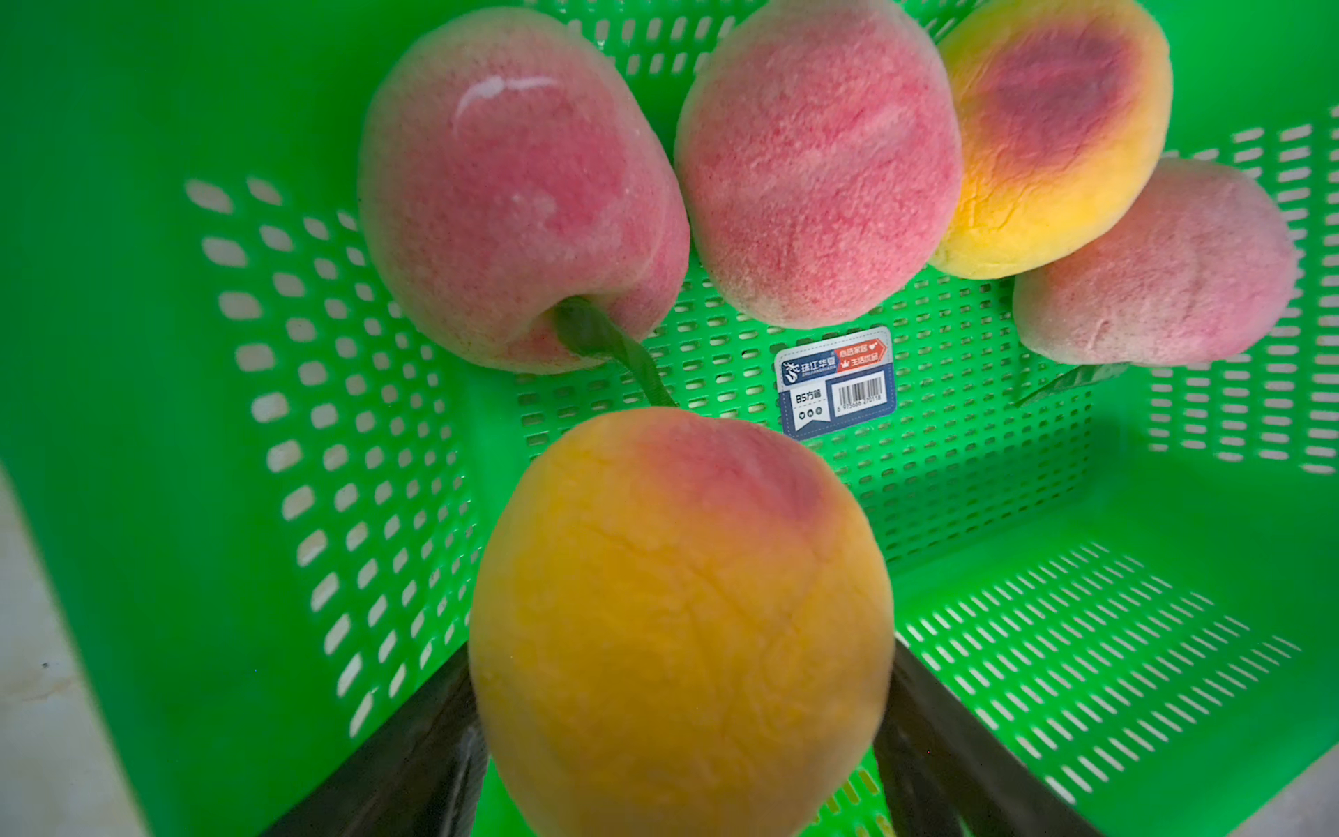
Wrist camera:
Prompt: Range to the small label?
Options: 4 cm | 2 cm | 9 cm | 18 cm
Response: 18 cm

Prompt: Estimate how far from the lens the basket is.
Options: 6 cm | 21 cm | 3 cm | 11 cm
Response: 6 cm

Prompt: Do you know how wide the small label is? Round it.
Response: 3 cm.

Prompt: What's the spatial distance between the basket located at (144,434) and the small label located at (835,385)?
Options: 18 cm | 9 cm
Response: 18 cm

